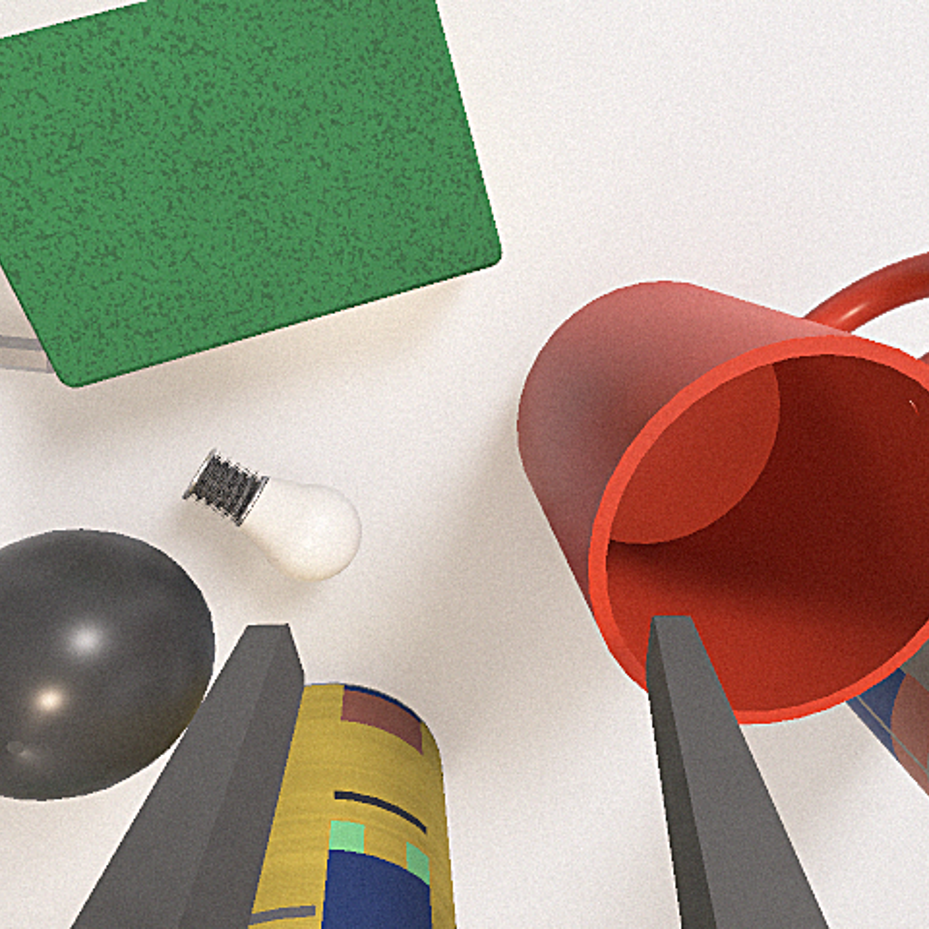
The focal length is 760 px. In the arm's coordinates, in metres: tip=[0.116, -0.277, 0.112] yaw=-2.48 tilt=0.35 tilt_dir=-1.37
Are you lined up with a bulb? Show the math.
Bulb: pixel (283, 519)
Spot straight below the gripper: (443, 480)
Offset right in the image: about -0.037 m
Offset up in the image: about 0.001 m
Image right, in the arm's axes = (cos(yaw), sin(yaw)) = (cos(-2.48), sin(-2.48)) = (-0.789, -0.614)
Image up, in the arm's axes = (-sin(yaw), cos(yaw)) = (0.614, -0.789)
Move = offset right * image right + offset up * image up = -0.037 * (-0.789, -0.614) + 0.001 * (0.614, -0.789) = (0.030, 0.022) m
New position = tip + move = (0.116, -0.277) + (0.030, 0.022) = (0.146, -0.255) m
Length of the move = sqrt(0.030^2 + 0.022^2) = 0.037 m
Lined up (within 0.02 m)? 0.037 >= 0.02, so no
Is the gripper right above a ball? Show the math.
Ball: pixel (60, 664)
Spot straight below the gripper: (443, 480)
Offset right in the image: about -0.075 m
Offset up in the image: about -0.011 m
Image right, in the arm's axes = (cos(yaw), sin(yaw)) = (cos(-2.48), sin(-2.48)) = (-0.789, -0.614)
Image up, in the arm's axes = (-sin(yaw), cos(yaw)) = (0.614, -0.789)
Move = offset right * image right + offset up * image up = -0.075 * (-0.789, -0.614) + (-0.011) * (0.614, -0.789) = (0.052, 0.055) m
New position = tip + move = (0.116, -0.277) + (0.052, 0.055) = (0.168, -0.222) m
Length of the move = sqrt(0.052^2 + 0.055^2) = 0.076 m
Lined up (within 0.02 m)? 0.076 >= 0.02, so no
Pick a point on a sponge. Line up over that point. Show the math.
Sponge: pixel (211, 169)
Spot straight below the gripper: (443, 480)
Offset right in the image: about -0.041 m
Offset up in the image: about 0.075 m
Image right, in the arm's axes = (cos(yaw), sin(yaw)) = (cos(-2.48), sin(-2.48)) = (-0.789, -0.614)
Image up, in the arm's axes = (-sin(yaw), cos(yaw)) = (0.614, -0.789)
Move = offset right * image right + offset up * image up = -0.041 * (-0.789, -0.614) + 0.075 * (0.614, -0.789) = (0.078, -0.034) m
New position = tip + move = (0.116, -0.277) + (0.078, -0.034) = (0.194, -0.311) m
Length of the move = sqrt(0.078^2 + (-0.034)^2) = 0.085 m
Lined up already (within 0.02 m)? 0.085 >= 0.02, so no
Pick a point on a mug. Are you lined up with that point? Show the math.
Mug: pixel (773, 471)
Spot straight below the gripper: (443, 480)
Offset right in the image: about 0.087 m
Offset up in the image: about -0.002 m
Image right, in the arm's axes = (cos(yaw), sin(yaw)) = (cos(-2.48), sin(-2.48)) = (-0.789, -0.614)
Image up, in the arm's axes = (-sin(yaw), cos(yaw)) = (0.614, -0.789)
Move = offset right * image right + offset up * image up = 0.087 * (-0.789, -0.614) + (-0.002) * (0.614, -0.789) = (-0.070, -0.052) m
New position = tip + move = (0.116, -0.277) + (-0.070, -0.052) = (0.046, -0.329) m
Length of the move = sqrt((-0.070)^2 + (-0.052)^2) = 0.087 m
Lined up (within 0.02 m)? 0.087 >= 0.02, so no
